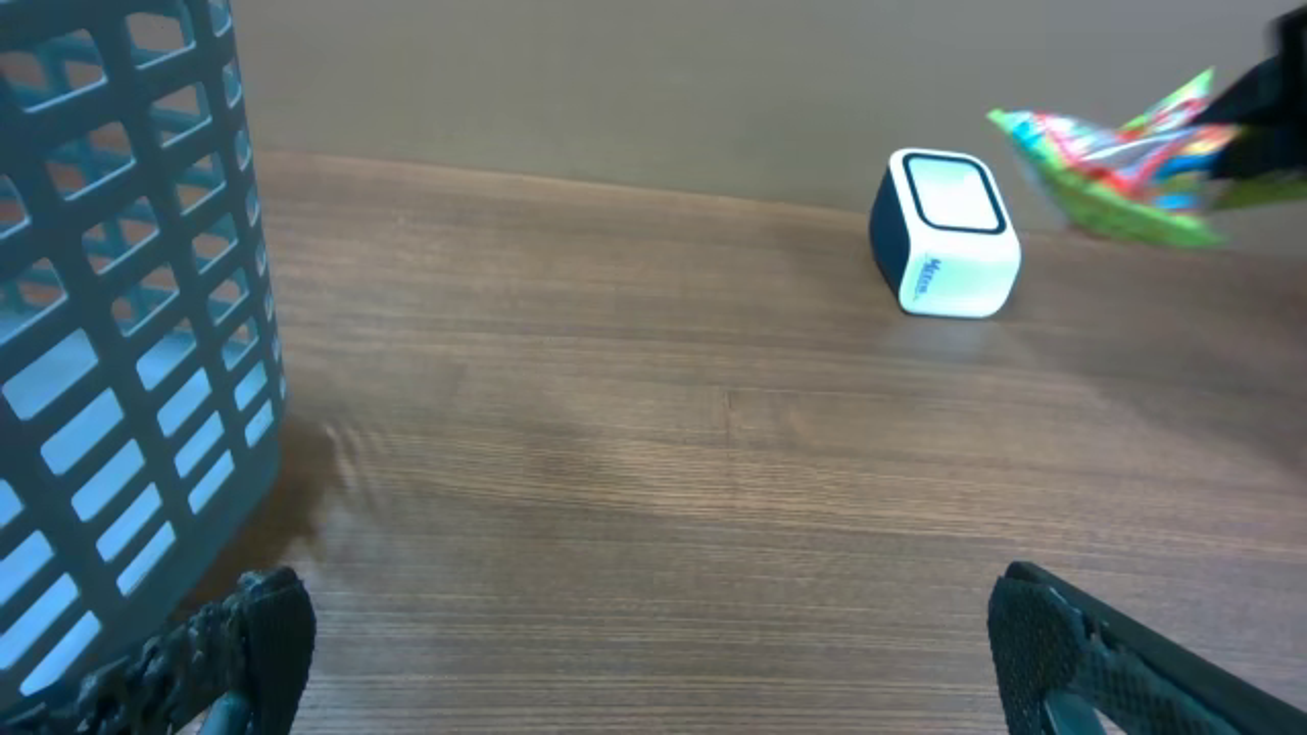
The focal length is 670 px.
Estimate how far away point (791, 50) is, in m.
0.550
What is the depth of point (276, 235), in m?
0.489
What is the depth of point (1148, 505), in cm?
38.3
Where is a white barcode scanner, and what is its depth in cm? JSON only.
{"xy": [946, 248], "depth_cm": 48.0}
